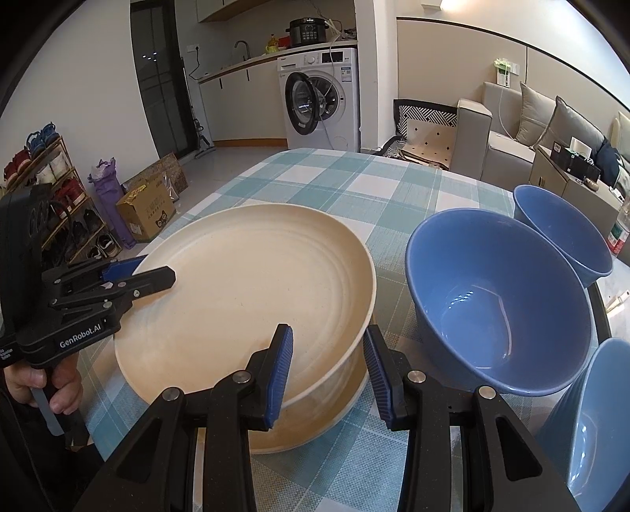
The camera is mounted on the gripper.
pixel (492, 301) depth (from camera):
7.6 inches
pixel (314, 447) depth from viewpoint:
5.7 inches
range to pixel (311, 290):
6.6 inches
